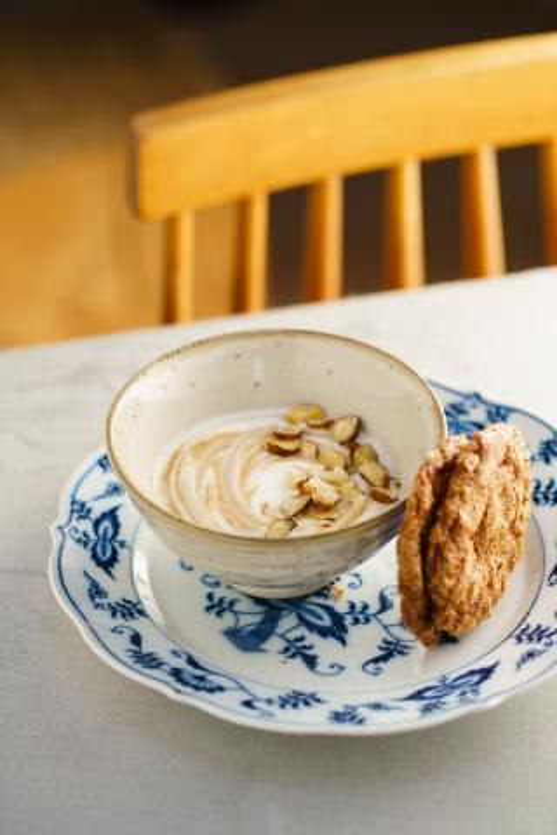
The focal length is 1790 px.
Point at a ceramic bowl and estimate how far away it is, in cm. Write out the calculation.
Location: (270, 387)
Edges: (110, 456), (444, 425)
Size in pixels = √((444 - 110)² + (456 - 425)²) = 335 px
Physical size ≈ 13.4 cm
Distance from the camera = focal length · physical size / size in pixels = 1790 · 13.4 / 335 = 71.6 cm
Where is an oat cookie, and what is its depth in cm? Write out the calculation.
Location: (463, 531)
Edges: (427, 644), (498, 425)
Size in pixels = √((498 - 427)² + (644 - 425)²) = 230 px
Physical size ≈ 8.0 cm
Distance from the camera = focal length · physical size / size in pixels = 1790 · 8.0 / 230 = 62.3 cm
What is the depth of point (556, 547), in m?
0.681
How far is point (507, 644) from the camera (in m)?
0.635
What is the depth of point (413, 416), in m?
0.695
